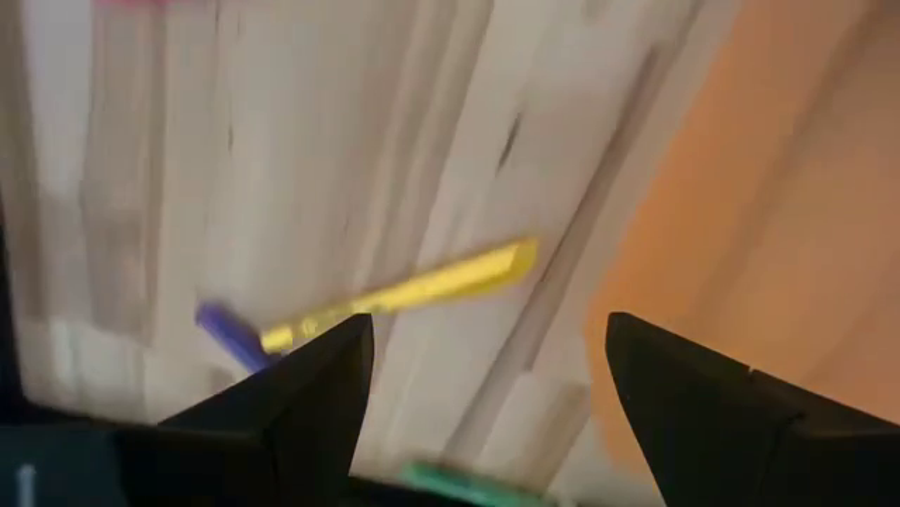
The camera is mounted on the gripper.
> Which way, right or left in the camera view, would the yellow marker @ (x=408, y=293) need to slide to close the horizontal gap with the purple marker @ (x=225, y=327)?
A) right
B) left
B) left
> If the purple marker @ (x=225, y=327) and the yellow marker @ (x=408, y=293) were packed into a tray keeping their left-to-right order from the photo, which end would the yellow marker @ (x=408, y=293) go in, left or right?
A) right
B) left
A) right
